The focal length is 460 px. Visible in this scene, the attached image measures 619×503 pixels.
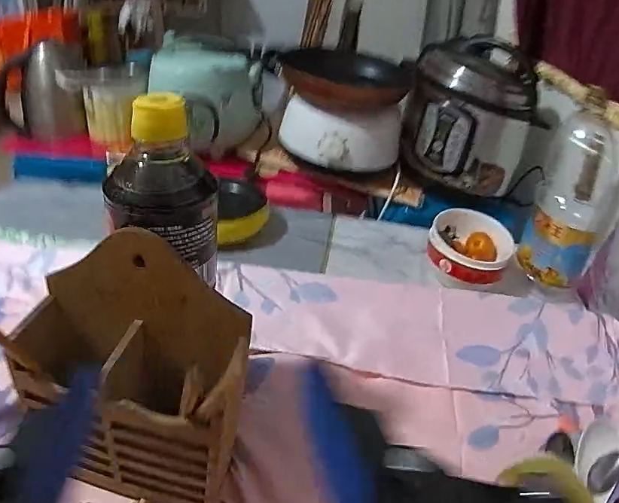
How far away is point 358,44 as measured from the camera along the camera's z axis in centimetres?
202.8

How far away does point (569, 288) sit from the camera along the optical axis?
0.590 meters

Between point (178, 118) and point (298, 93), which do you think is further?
point (298, 93)

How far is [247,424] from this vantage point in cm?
37.6

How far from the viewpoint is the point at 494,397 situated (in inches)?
17.21

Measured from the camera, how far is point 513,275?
59.5cm

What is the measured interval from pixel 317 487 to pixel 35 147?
35.37 inches

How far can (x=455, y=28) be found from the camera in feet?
6.267

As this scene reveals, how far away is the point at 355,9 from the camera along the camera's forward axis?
6.421 ft

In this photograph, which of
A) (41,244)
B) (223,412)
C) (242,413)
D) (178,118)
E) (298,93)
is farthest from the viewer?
(298,93)

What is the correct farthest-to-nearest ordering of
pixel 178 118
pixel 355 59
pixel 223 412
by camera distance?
pixel 355 59
pixel 178 118
pixel 223 412

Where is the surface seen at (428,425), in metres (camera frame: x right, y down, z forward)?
(0.116, 0.157, 0.399)

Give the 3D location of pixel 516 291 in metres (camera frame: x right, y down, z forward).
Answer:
(0.279, 0.051, 0.571)

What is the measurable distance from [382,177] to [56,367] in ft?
2.222

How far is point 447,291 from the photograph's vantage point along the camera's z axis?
547 mm

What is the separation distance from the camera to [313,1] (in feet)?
6.683

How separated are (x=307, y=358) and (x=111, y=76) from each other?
690mm

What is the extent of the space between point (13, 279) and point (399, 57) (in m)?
1.991

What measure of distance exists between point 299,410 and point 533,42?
83.7 centimetres

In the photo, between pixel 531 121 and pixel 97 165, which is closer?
pixel 531 121

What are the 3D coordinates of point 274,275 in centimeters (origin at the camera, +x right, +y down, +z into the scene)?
(-4.1, 2.9, 54.5)

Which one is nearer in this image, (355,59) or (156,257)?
(156,257)

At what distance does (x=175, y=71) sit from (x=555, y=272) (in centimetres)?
70.1
